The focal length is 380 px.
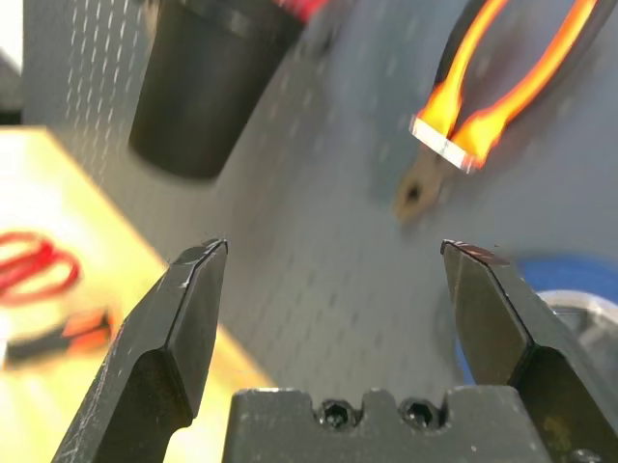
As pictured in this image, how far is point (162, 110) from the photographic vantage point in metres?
0.219

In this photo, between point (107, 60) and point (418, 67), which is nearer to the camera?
point (418, 67)

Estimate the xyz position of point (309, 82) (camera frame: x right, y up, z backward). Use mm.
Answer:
(2, 108, -281)

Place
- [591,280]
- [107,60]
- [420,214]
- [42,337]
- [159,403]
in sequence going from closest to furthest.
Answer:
[159,403] → [591,280] → [420,214] → [42,337] → [107,60]

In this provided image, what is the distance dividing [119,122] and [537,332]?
0.469 meters

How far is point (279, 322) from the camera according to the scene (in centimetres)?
34.9

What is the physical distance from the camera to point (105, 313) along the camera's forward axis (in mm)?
347

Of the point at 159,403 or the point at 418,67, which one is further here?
the point at 418,67

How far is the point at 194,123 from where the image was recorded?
22.2 cm

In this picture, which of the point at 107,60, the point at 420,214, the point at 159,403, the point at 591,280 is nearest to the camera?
the point at 159,403

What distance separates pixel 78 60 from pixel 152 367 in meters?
0.518

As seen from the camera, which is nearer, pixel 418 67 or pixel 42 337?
pixel 418 67

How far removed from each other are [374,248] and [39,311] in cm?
30.7

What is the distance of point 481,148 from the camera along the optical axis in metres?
0.198

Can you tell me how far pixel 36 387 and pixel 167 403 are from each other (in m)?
0.289

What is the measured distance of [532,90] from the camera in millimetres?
178

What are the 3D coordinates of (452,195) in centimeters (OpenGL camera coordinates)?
(9.0, 2.1, -23.7)

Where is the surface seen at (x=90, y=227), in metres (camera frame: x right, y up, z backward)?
(-0.258, 0.003, -0.453)

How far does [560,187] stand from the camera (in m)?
0.204

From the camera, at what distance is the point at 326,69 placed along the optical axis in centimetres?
27.1

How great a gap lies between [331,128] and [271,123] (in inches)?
2.26

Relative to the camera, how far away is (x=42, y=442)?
0.268m

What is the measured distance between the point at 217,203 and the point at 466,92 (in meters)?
0.237
